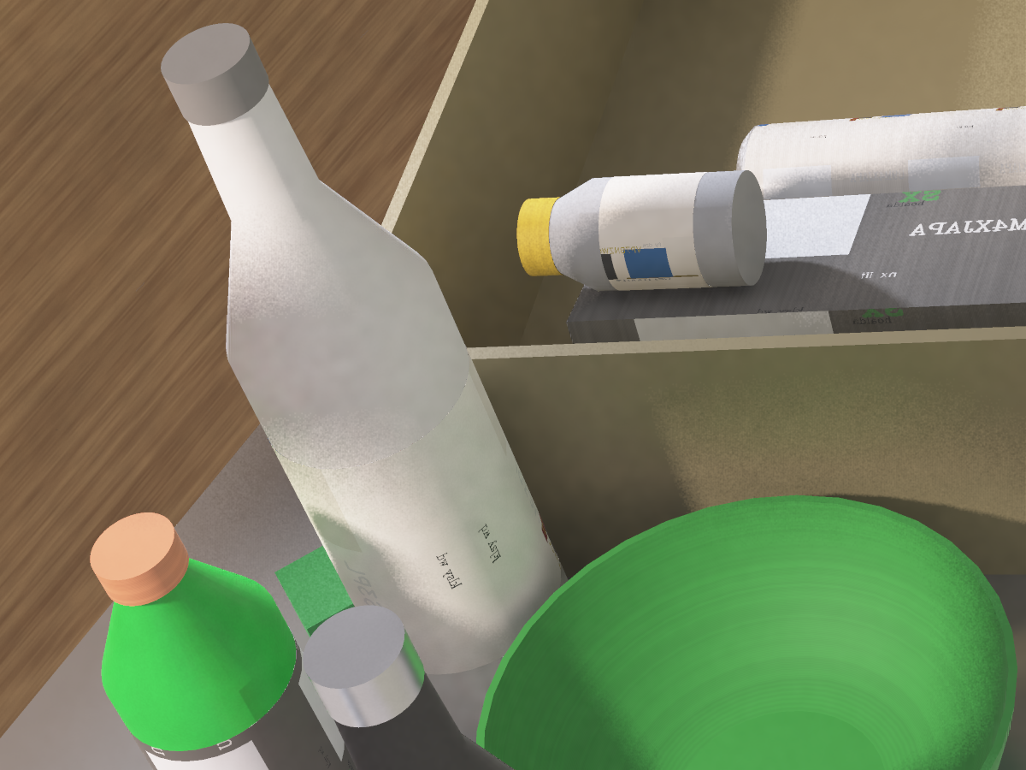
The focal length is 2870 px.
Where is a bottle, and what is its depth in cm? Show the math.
Position in the image: (649, 232)
Edges: (517, 238), (766, 227)
Span in pixels = sqrt((766 - 517)**2 + (238 - 227)**2) = 249 px
Actual span ~ 9.5 cm
Distance = focal length * actual span / span in pixels = 2870 * 9.5 / 249 = 109.5 cm
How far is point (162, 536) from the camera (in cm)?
95.1
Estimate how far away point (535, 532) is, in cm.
104.1
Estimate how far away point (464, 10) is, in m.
1.630
